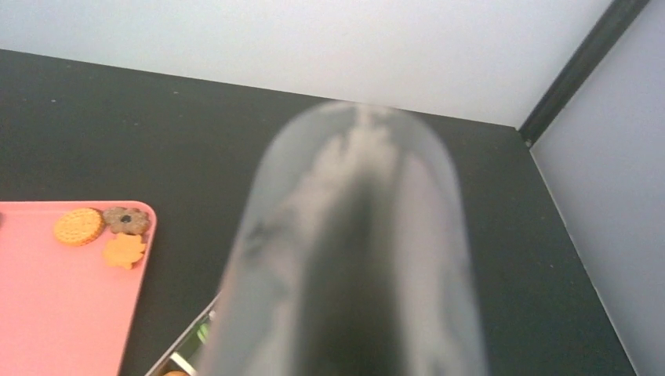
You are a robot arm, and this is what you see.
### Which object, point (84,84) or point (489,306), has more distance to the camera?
point (84,84)

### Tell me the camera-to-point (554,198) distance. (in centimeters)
approximately 58.4 cm

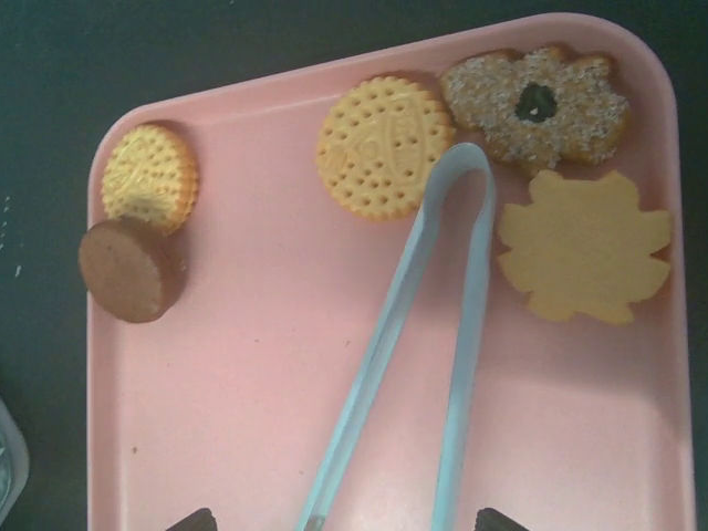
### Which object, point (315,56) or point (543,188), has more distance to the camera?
point (315,56)

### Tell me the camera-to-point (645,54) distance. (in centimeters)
approximately 13.1 cm

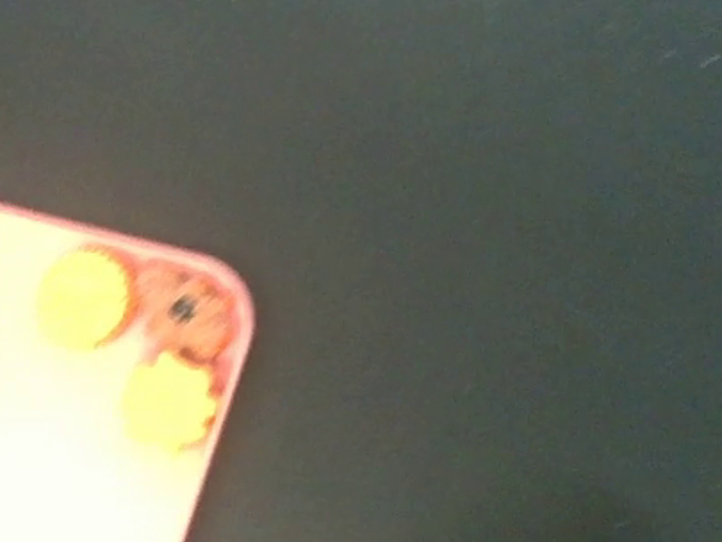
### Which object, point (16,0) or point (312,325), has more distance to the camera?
point (16,0)

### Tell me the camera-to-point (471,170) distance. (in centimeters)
approximately 37.9 cm

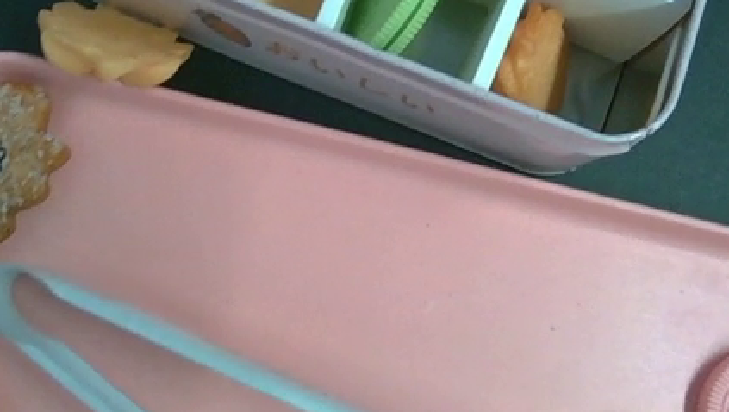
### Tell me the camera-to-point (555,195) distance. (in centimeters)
approximately 23.2 cm

